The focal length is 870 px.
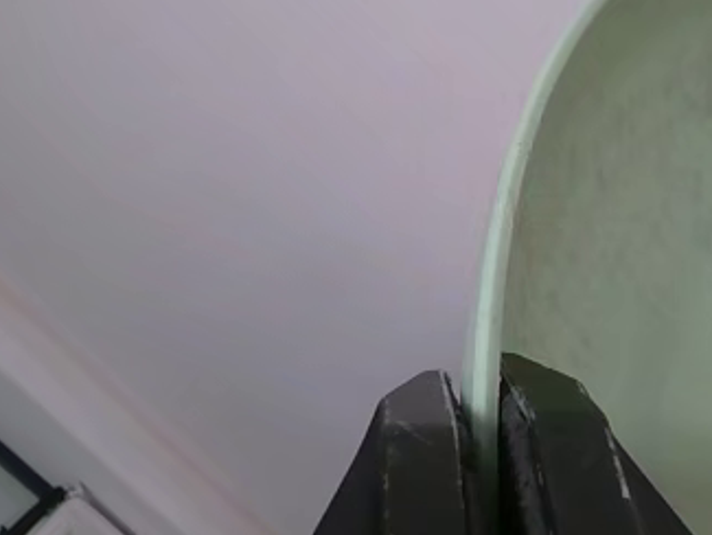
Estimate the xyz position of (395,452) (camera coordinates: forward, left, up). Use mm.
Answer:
(73, -3, -16)

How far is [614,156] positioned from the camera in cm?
12.6

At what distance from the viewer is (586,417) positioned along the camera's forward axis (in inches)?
2.98

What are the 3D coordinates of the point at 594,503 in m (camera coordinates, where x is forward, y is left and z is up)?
(0.067, -0.019, -0.019)

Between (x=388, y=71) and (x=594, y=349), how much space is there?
0.739 m

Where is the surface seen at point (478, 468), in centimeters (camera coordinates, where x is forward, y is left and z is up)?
(7.9, -1.1, -1.9)

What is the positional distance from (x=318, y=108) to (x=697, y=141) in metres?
0.773

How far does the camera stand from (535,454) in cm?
7.2

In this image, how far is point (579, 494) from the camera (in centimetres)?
6.8

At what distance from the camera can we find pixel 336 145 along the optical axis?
0.908 meters

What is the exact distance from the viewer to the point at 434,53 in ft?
2.622

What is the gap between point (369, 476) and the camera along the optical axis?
72 millimetres

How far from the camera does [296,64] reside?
87.3 cm

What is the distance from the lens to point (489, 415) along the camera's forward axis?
8.2 centimetres
